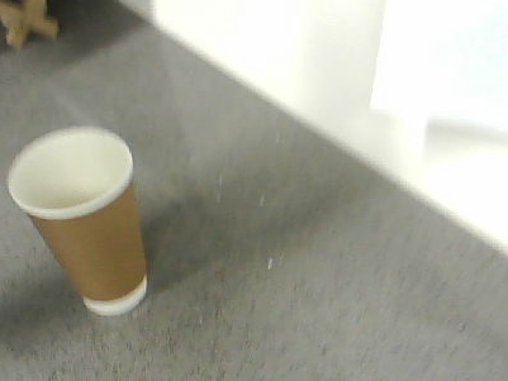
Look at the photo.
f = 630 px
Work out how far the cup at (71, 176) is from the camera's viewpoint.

around 48.6 cm

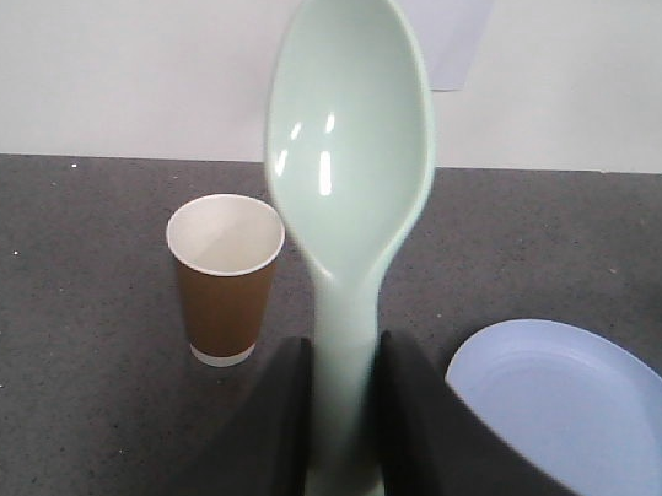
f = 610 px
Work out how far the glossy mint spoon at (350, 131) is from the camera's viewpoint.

around 13.3 cm

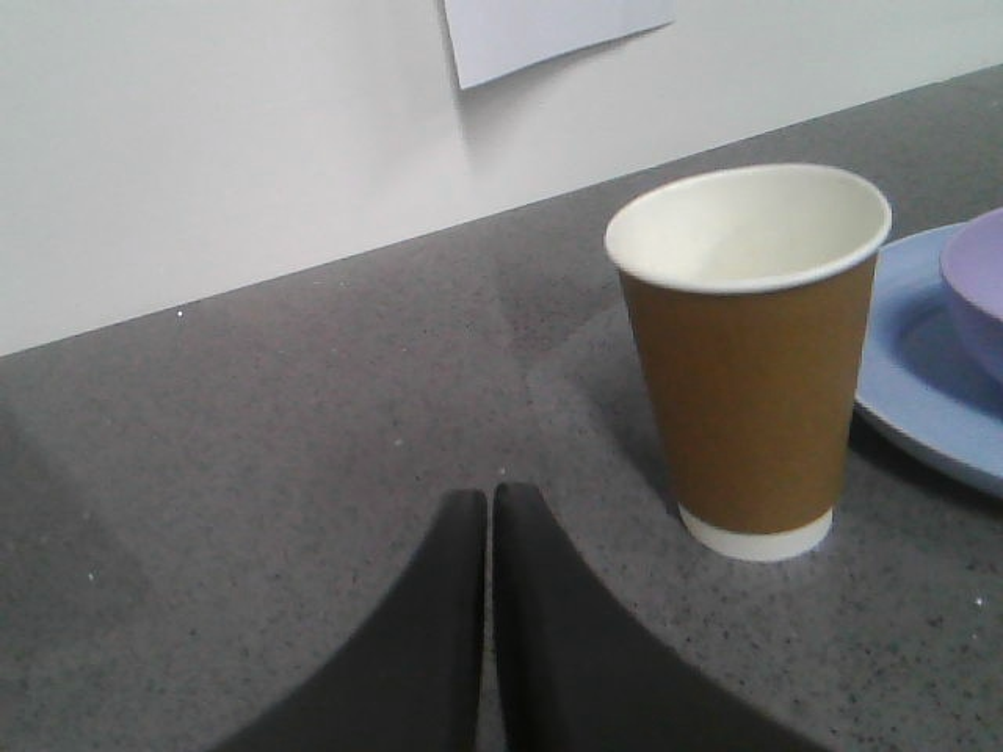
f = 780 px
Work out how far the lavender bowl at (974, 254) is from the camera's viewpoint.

around 35.8 cm

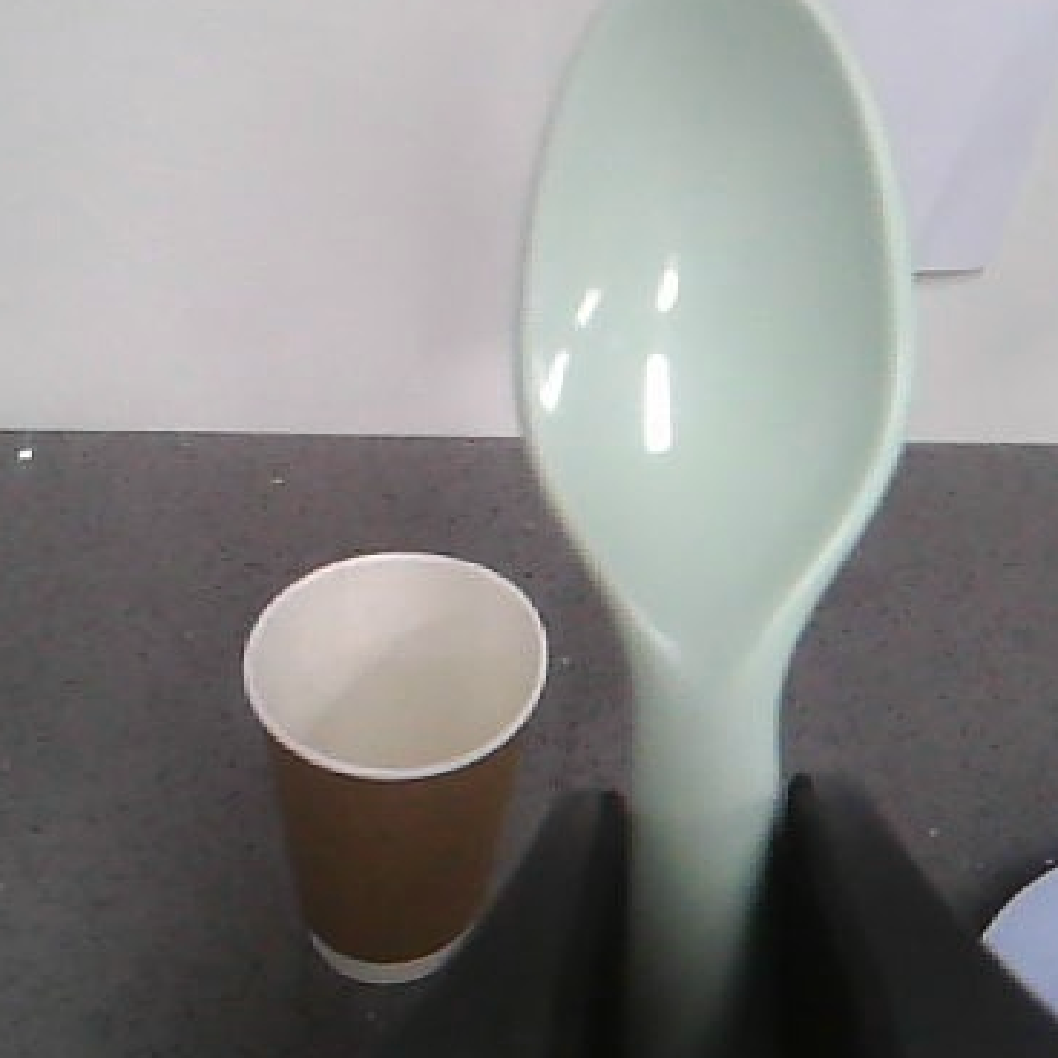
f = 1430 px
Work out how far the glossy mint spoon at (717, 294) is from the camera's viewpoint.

around 13.1 cm

